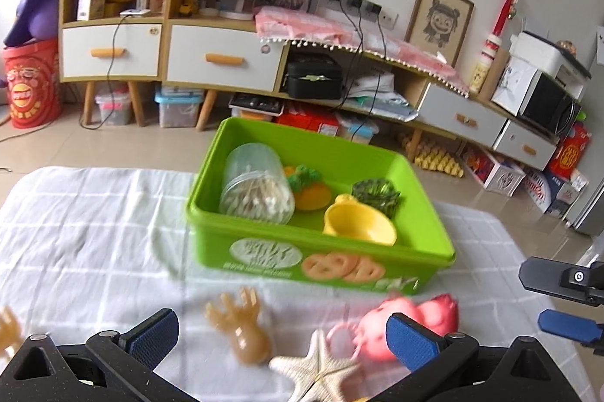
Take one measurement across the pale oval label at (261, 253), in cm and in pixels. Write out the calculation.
Physical span ≈ 6.2 cm
Edges: (229, 248), (301, 260)
Span in pixels = sqrt((301 - 229)^2 + (260 - 248)^2) = 73 px
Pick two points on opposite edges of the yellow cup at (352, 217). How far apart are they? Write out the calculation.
Physical span ≈ 7.7 cm
Edges: (325, 212), (394, 225)
Span in pixels = sqrt((394 - 325)^2 + (225 - 212)^2) = 70 px
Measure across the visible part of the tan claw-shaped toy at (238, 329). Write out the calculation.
Physical span ≈ 5.6 cm
Edges: (227, 293), (250, 365)
Span in pixels = sqrt((250 - 227)^2 + (365 - 293)^2) = 76 px
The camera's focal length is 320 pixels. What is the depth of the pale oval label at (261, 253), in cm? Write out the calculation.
Distance = focal length * physical span / span in pixels = 320 * 6.2 / 73 = 27.2 cm
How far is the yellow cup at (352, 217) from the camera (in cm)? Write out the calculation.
Distance = focal length * physical span / span in pixels = 320 * 7.7 / 70 = 35.2 cm
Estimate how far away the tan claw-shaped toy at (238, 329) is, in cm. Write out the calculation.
Distance = focal length * physical span / span in pixels = 320 * 5.6 / 76 = 23.6 cm
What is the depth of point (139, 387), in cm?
6.5
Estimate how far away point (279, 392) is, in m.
0.221
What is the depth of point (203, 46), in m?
0.846
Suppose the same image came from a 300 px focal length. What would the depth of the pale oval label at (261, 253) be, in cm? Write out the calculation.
Distance = focal length * physical span / span in pixels = 300 * 6.2 / 73 = 25.5 cm
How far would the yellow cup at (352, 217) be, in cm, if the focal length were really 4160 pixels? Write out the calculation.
Distance = focal length * physical span / span in pixels = 4160 * 7.7 / 70 = 457.6 cm
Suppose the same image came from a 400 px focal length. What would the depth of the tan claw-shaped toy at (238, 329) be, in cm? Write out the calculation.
Distance = focal length * physical span / span in pixels = 400 * 5.6 / 76 = 29.5 cm
